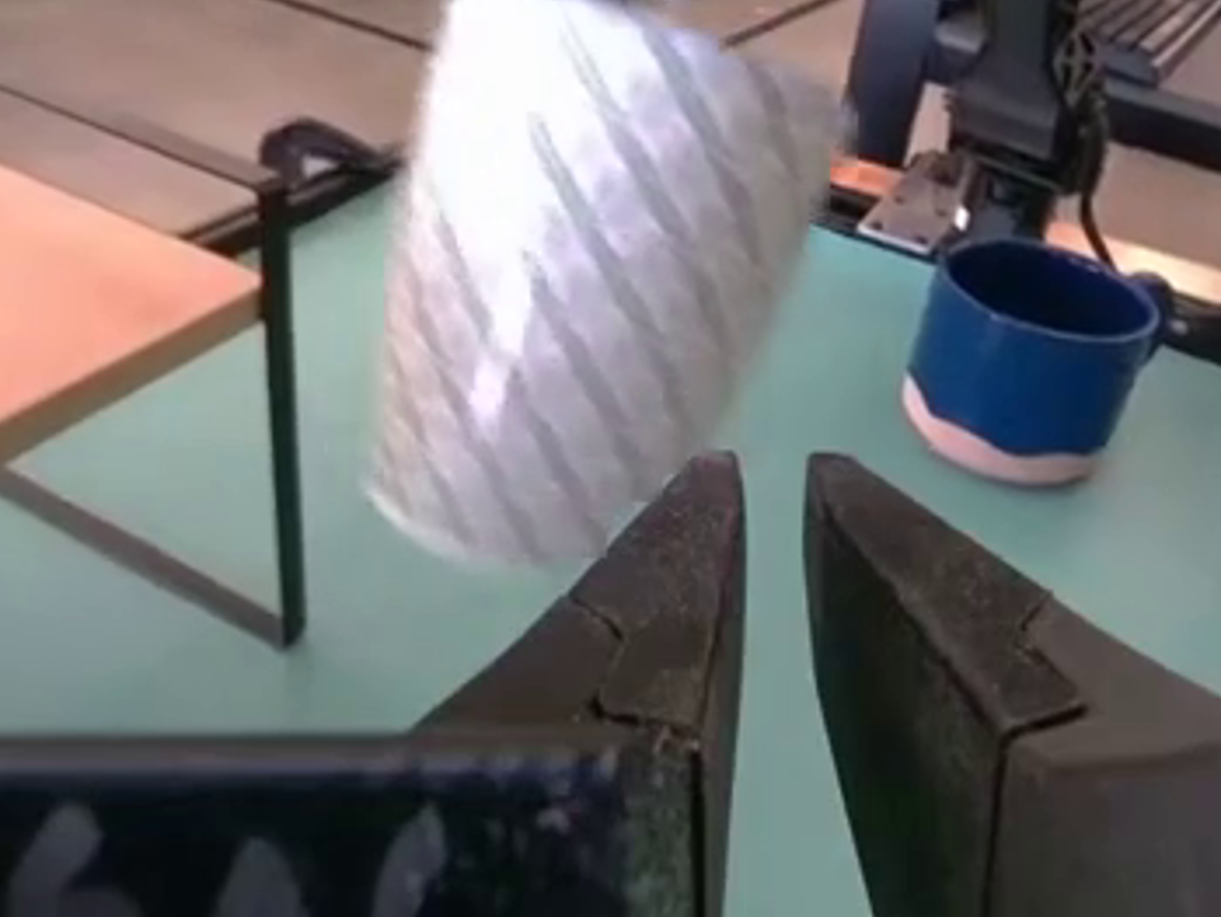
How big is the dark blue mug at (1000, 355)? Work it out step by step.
True span ≈ 9.9 cm
Opposite edges: (920, 332), (1127, 394)
Span in pixels = √((1127 - 920)² + (394 - 332)²) = 216 px
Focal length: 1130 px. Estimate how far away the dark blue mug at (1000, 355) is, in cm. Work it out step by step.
Depth = focal length · true span / span in pixels = 1130 · 9.9 / 216 = 51.8 cm
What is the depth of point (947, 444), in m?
0.549
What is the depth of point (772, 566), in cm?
46.8
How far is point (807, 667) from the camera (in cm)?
42.2
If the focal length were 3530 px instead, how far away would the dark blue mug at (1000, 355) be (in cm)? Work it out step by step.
Depth = focal length · true span / span in pixels = 3530 · 9.9 / 216 = 161.8 cm
